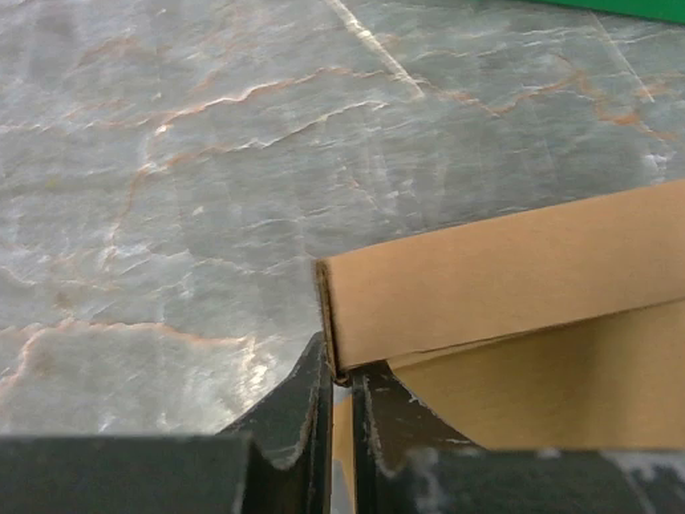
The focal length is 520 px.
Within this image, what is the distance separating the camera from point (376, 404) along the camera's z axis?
9.4 cm

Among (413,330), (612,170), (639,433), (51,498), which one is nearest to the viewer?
(51,498)

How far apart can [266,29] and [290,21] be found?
10mm

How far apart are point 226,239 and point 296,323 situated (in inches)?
1.64

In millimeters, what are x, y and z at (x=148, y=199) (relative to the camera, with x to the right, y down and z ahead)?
(-75, -22, 202)

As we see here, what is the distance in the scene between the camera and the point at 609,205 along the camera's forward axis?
0.111m

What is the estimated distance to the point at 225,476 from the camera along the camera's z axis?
41 millimetres

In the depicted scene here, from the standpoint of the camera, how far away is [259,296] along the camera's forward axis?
192 millimetres

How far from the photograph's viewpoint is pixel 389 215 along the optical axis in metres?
0.197

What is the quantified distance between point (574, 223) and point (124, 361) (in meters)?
0.158

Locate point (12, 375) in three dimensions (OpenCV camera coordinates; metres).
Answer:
(-0.121, 0.043, 0.190)

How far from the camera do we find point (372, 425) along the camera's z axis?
8.6cm

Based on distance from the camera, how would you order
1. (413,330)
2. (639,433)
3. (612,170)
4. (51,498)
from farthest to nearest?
(612,170) → (639,433) → (413,330) → (51,498)

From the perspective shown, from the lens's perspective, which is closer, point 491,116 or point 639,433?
point 639,433

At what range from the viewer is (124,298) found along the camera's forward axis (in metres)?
0.194

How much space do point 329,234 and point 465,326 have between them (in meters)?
0.098

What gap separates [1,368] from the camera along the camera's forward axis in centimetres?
19.0

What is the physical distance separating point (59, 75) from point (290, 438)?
7.92 inches

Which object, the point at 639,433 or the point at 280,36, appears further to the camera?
the point at 280,36

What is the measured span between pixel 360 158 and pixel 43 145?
0.413 ft

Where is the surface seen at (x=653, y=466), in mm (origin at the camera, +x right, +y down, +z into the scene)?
(20, 13, 32)

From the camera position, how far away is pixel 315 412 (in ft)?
0.334
